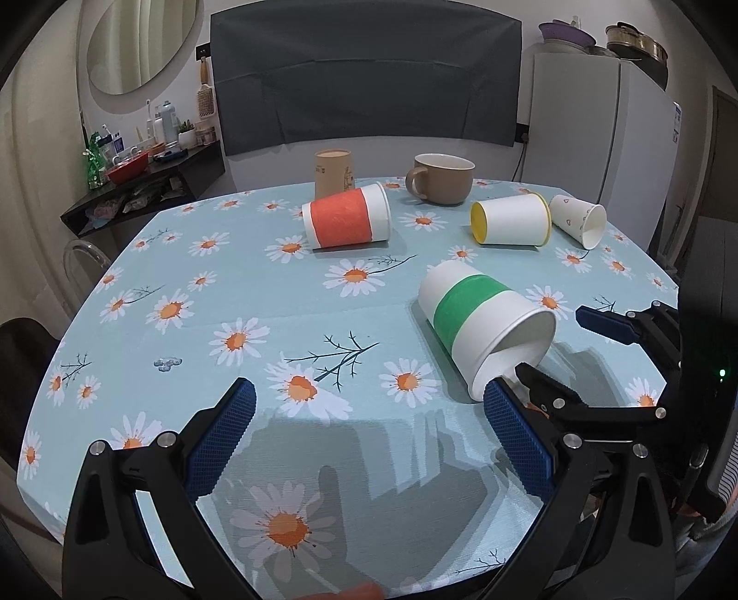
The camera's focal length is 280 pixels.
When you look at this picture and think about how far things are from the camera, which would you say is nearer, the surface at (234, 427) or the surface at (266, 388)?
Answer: surface at (234, 427)
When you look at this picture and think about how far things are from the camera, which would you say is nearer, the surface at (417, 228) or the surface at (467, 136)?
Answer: surface at (417, 228)
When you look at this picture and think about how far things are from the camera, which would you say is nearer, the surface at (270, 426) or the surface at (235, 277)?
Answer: surface at (270, 426)
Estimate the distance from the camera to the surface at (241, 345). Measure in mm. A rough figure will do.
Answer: 217
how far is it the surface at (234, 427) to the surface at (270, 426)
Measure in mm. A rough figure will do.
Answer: 88
